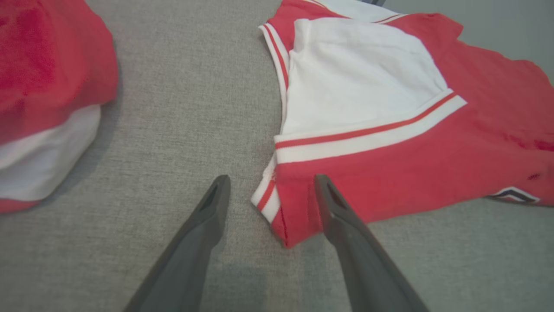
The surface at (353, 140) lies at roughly 5 in from the camera.
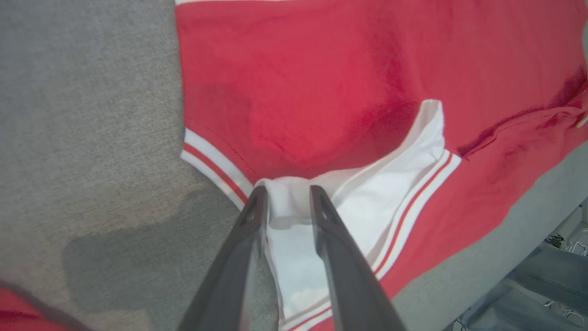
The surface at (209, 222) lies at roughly 5 in from the camera.
